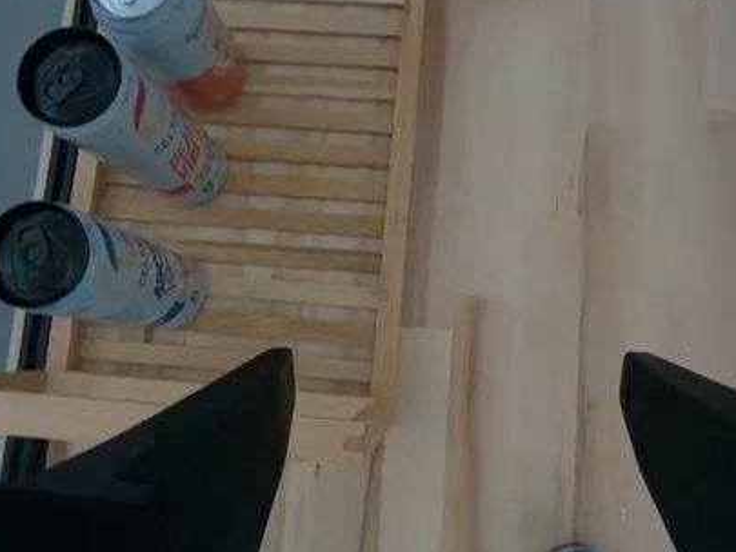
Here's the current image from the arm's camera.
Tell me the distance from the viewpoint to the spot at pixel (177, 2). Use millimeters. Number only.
370
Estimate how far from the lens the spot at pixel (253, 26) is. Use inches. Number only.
18.9
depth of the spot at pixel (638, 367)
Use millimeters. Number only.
100
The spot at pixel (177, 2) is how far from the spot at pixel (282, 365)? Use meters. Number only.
0.342
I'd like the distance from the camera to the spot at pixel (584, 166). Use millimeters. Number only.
436
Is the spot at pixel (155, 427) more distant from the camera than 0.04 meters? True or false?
True
